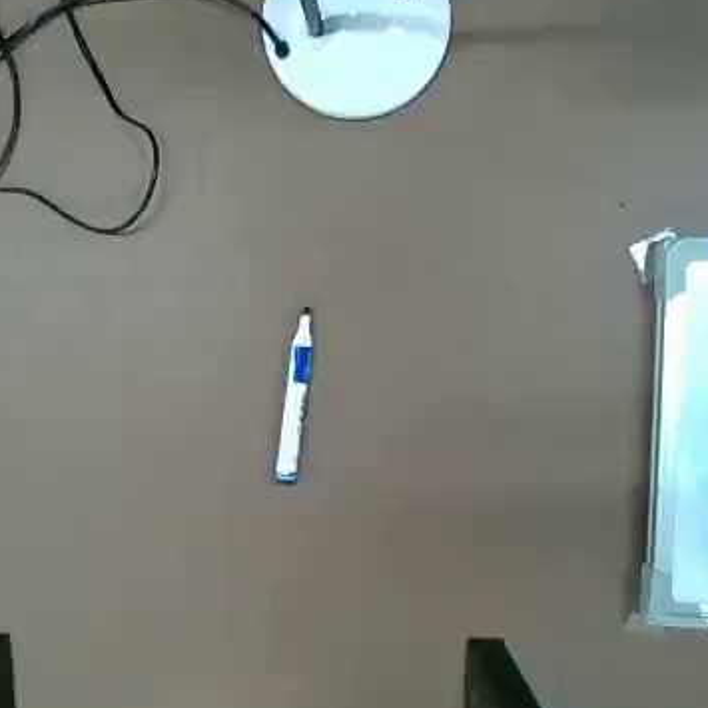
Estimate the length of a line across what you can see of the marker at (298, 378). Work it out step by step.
Real size: about 13.6 cm
Endpoints: (285, 484), (308, 308)
Apparent size = sqrt((308 - 285)^2 + (484 - 308)^2) = 177 px
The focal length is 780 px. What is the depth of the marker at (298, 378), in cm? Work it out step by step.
Distance = focal length * real size / apparent size = 780 * 13.6 / 177 = 59.9 cm
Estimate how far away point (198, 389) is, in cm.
60.6
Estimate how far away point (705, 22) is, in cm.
57.0
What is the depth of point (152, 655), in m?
0.62
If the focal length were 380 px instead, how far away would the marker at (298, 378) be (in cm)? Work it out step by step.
Distance = focal length * real size / apparent size = 380 * 13.6 / 177 = 29.2 cm
